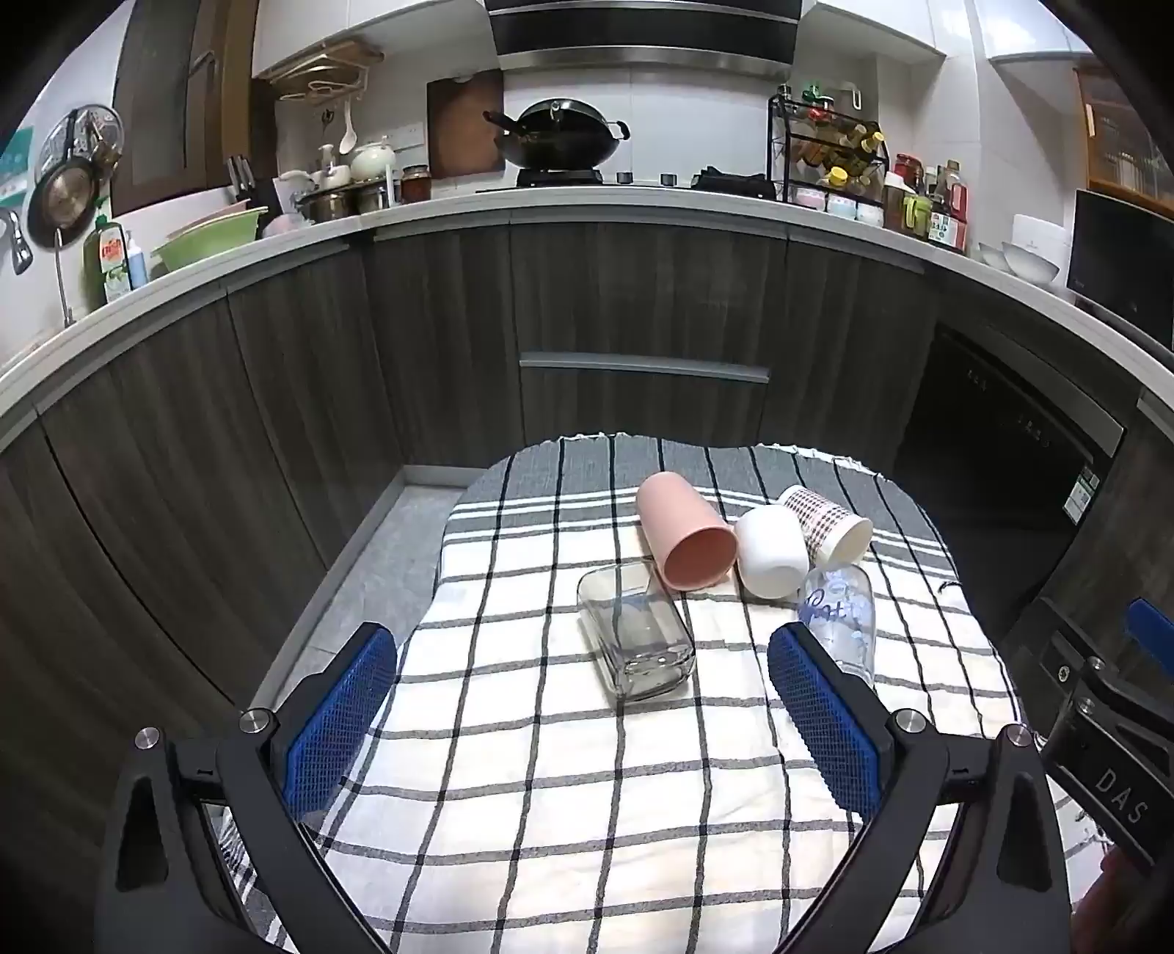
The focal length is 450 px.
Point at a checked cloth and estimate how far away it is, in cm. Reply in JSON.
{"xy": [557, 764], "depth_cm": 27.2}
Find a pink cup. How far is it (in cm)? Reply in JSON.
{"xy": [684, 530], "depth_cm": 36.4}
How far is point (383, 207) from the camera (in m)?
1.14
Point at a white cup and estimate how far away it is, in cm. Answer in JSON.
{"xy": [770, 551], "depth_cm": 36.1}
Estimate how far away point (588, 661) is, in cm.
34.3
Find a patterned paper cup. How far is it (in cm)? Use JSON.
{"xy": [825, 525], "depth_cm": 38.1}
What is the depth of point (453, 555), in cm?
43.8
